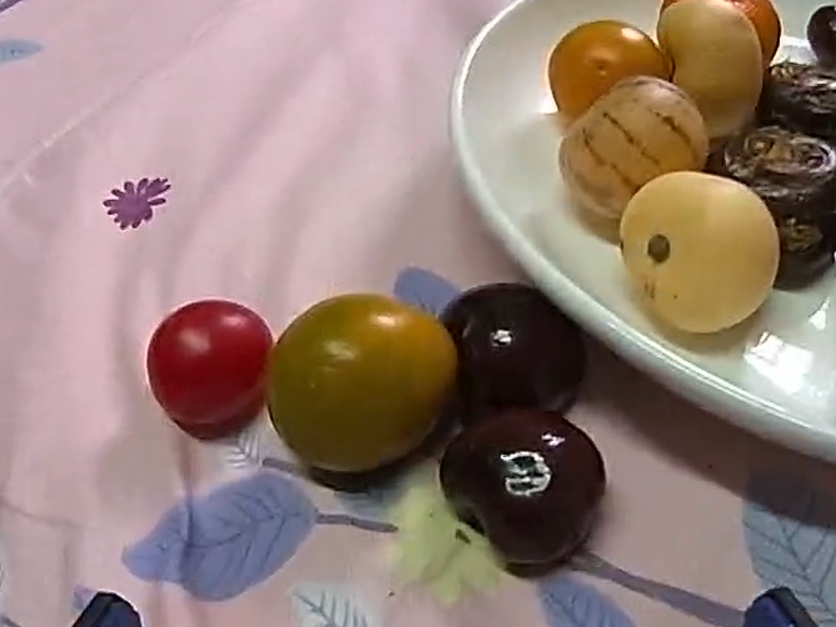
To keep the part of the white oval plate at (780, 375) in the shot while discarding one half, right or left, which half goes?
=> left
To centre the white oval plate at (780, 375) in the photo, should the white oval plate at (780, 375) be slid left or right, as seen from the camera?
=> left
